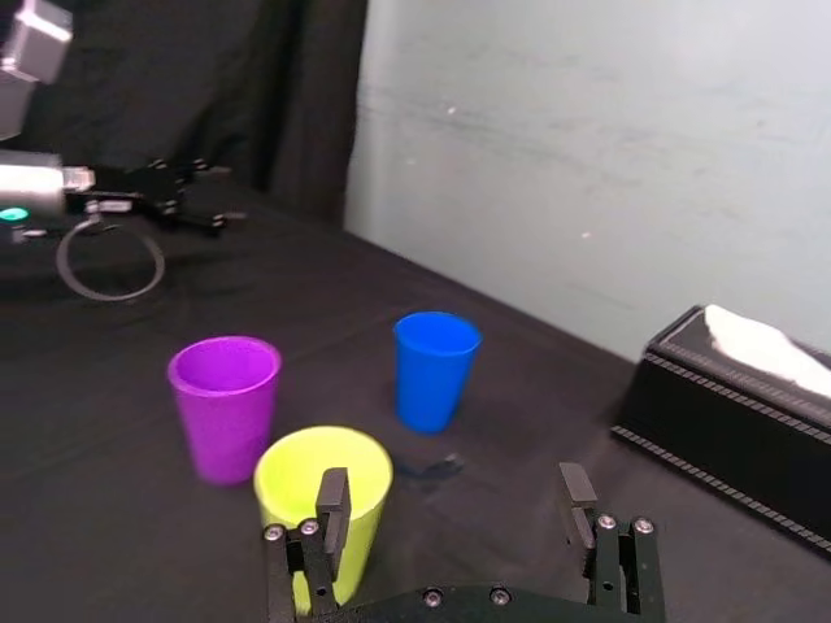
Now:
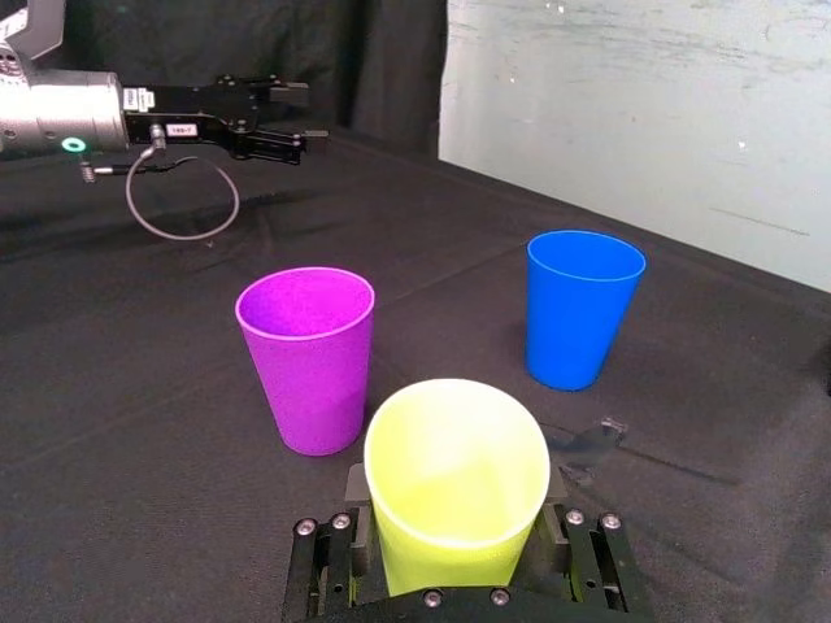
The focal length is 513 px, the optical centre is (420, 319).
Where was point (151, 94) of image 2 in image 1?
[89, 173]
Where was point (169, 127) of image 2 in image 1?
[104, 203]
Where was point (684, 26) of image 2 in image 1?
[544, 140]
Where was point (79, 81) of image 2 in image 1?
[25, 161]
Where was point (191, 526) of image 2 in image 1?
[124, 540]
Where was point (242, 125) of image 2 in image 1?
[170, 206]
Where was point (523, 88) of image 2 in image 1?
[421, 169]
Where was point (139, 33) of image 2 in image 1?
[64, 92]
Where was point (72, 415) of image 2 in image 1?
[10, 455]
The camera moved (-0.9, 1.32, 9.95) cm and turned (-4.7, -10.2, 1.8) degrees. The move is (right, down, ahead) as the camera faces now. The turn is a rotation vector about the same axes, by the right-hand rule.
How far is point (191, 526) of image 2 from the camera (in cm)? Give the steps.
In image 1: (124, 540)
Lens distortion: small
With the camera's turn undone = (124, 540) rotated by (4.7, 10.2, -1.8) degrees = (248, 484)
Disparity in x = 248 - 191 = 57 px
Pixels from centre = 248 - 420 = -172 px
Depth = (focal length * move right - pixels from centre * move ahead) / disparity = (513 * (-0.9) - (-172) * 9.95) / 57 = (-461.7 - (-1711.4)) / 57 = 1249.7 / 57 = 21.9 cm
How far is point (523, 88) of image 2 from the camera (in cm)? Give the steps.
In image 1: (421, 169)
Lens distortion: small
With the camera's turn undone = (421, 169) rotated by (4.7, 10.2, -1.8) degrees = (509, 118)
Disparity in y = 118 - 88 = 30 px
Pixels from centre = 118 - 319 = -201 px
Depth = (focal length * move down - pixels from centre * move ahead) / disparity = (513 * 1.32 - (-201) * 9.95) / 30 = (677.16 - (-1999.95)) / 30 = 2677.11 / 30 = 89.2 cm
